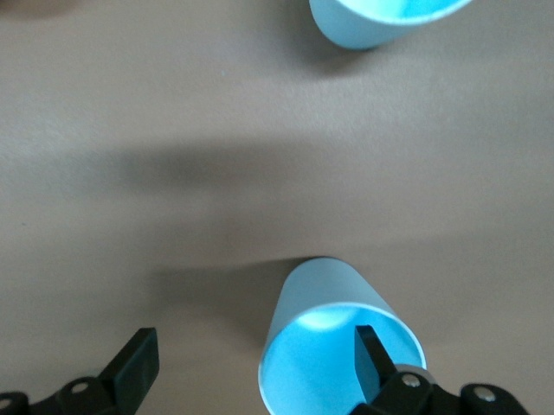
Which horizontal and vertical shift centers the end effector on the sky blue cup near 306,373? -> right 2.7 cm, then down 4.2 cm
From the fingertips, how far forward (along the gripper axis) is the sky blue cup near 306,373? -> 2.9 cm
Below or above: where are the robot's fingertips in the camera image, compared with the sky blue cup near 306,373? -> above
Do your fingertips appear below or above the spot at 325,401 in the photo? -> above
